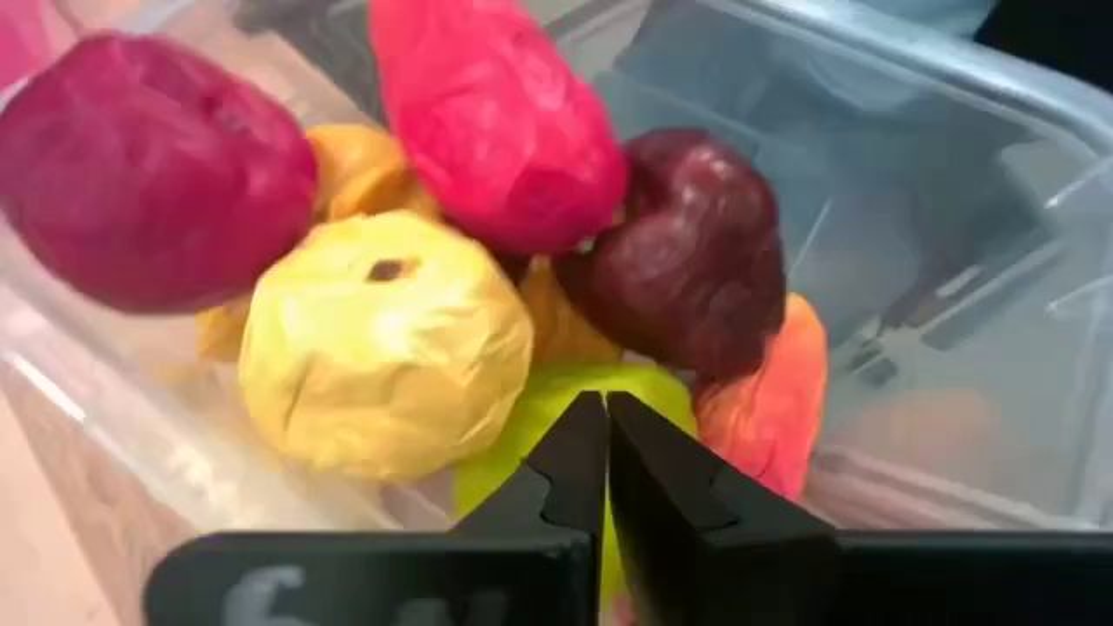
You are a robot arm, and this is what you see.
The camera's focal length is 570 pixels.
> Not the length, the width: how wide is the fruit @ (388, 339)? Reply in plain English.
A grasp on the fruit @ (388, 339) requires a jaw opening of about 6.0 centimeters.
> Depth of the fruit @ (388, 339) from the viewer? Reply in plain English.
The fruit @ (388, 339) appears at a camera distance of 11.3 centimeters.
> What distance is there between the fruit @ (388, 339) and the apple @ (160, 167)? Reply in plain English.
Going straight from the fruit @ (388, 339) to the apple @ (160, 167) covers 5.8 centimeters.
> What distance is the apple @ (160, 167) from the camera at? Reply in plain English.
Measured from the camera, the apple @ (160, 167) is 11.3 centimeters away.
